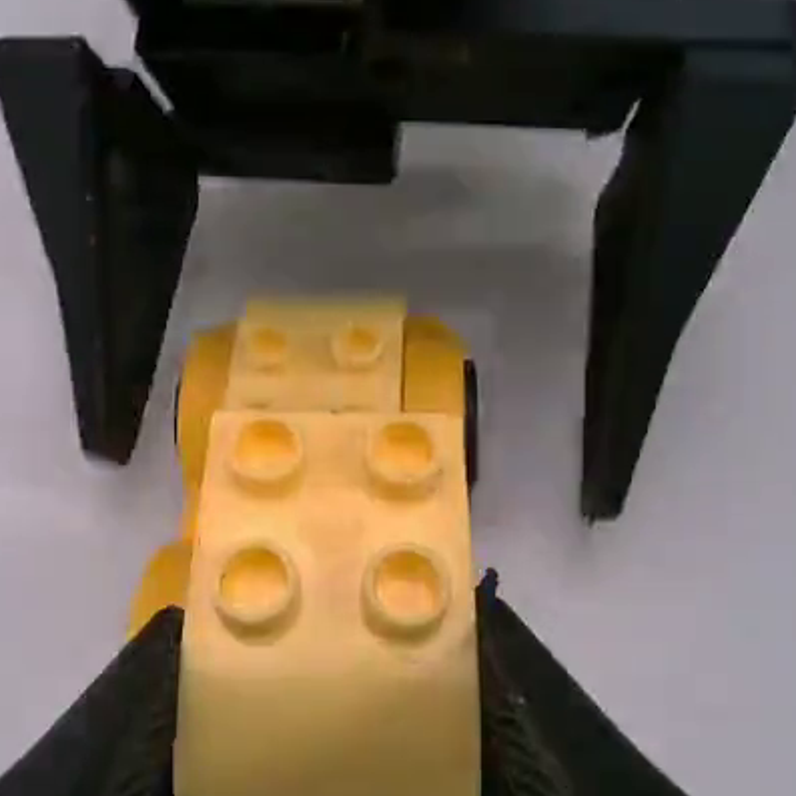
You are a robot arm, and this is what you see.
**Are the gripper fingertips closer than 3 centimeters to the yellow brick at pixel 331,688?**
yep

